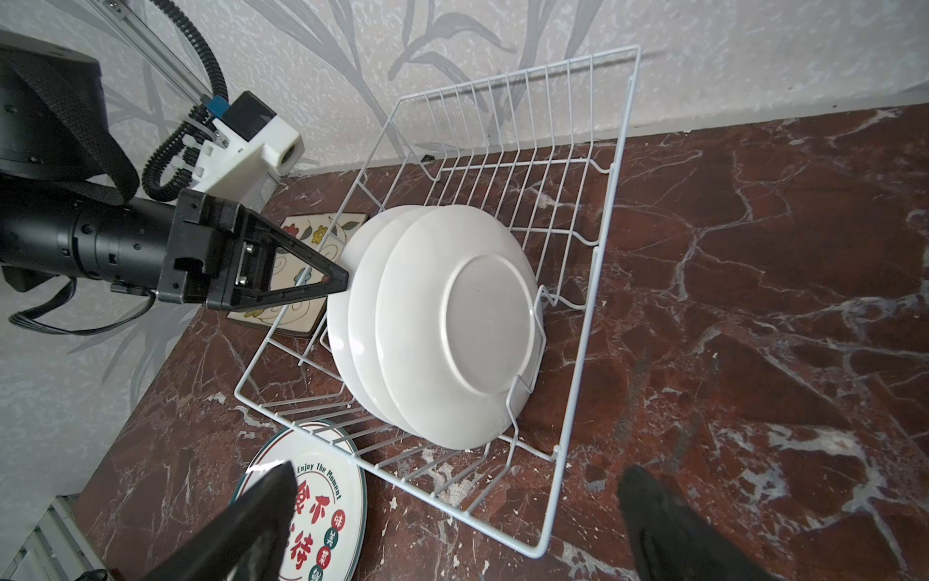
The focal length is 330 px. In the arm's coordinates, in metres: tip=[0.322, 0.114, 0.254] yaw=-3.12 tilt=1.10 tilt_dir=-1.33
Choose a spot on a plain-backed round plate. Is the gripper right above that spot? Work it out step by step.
Plain-backed round plate: at (363, 299)
Where the gripper would land: (562, 507)
Gap right in the picture ≈ -0.098 m
Gap up in the picture ≈ 0.121 m
Picture right, in the arm's axes = (cos(yaw), sin(yaw)) = (cos(-3.12), sin(-3.12)) = (-1.000, -0.022)
Picture up, in the arm's axes = (-sin(yaw), cos(yaw)) = (0.022, -1.000)
Move = gap right × picture right + gap up × picture up = -0.098 × (-1.000, -0.022) + 0.121 × (0.022, -1.000) = (0.101, -0.119) m
New position = tip + move = (0.322, 0.114) + (0.101, -0.119) = (0.423, -0.005) m
Length of the move = √(0.101² + (-0.119)²) = 0.156 m
Lined up (within 0.02 m)? 0.156 ≥ 0.02, so no
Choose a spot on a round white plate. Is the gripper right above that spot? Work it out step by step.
Round white plate: at (459, 337)
Where the gripper would land: (562, 507)
Gap right in the picture ≈ -0.041 m
Gap up in the picture ≈ 0.102 m
Picture right, in the arm's axes = (cos(yaw), sin(yaw)) = (cos(-3.12), sin(-3.12)) = (-1.000, -0.022)
Picture up, in the arm's axes = (-sin(yaw), cos(yaw)) = (0.022, -1.000)
Move = gap right × picture right + gap up × picture up = -0.041 × (-1.000, -0.022) + 0.102 × (0.022, -1.000) = (0.043, -0.101) m
New position = tip + move = (0.322, 0.114) + (0.043, -0.101) = (0.365, 0.013) m
Length of the move = √(0.043² + (-0.101)²) = 0.110 m
Lined up (within 0.02 m)? 0.110 ≥ 0.02, so no
